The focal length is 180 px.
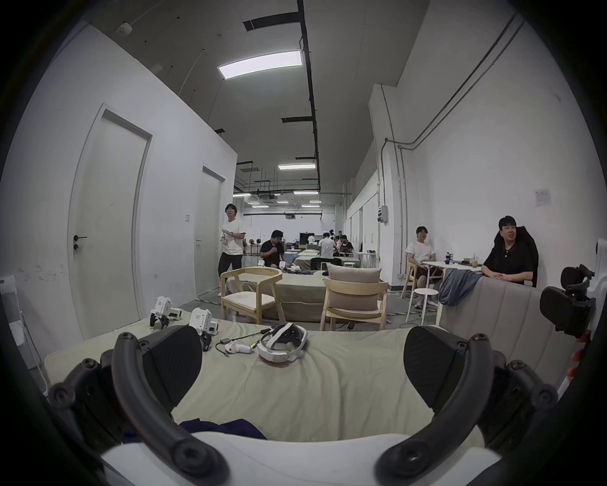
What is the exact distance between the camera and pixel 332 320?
1.777 m

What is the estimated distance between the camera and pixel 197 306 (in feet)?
7.487

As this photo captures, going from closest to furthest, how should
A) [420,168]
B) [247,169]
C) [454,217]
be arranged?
1. [454,217]
2. [420,168]
3. [247,169]

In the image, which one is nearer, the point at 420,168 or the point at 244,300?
the point at 244,300

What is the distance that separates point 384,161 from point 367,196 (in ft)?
6.161

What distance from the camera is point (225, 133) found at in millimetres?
5848

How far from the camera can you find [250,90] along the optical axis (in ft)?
12.312

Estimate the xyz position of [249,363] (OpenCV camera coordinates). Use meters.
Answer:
(-0.236, 0.520, 0.646)

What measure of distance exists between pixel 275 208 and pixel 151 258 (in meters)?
6.871

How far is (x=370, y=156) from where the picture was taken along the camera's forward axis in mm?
6423

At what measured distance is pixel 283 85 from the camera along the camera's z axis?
3.707 m

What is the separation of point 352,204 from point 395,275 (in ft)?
15.972

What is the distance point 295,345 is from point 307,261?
4.561m

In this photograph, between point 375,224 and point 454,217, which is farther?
point 375,224

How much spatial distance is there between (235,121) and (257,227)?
188.24 inches

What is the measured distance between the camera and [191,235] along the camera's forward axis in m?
2.499

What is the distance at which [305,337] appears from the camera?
0.834 m

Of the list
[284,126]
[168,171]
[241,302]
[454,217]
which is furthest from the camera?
[284,126]

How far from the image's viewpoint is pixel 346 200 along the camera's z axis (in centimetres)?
784.2

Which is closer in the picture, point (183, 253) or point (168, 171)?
point (168, 171)

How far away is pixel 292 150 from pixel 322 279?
23.486 feet

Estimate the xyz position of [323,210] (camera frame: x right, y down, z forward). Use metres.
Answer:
(0.904, -1.489, 8.041)

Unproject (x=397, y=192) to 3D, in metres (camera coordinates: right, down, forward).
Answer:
(2.018, -1.107, 3.435)
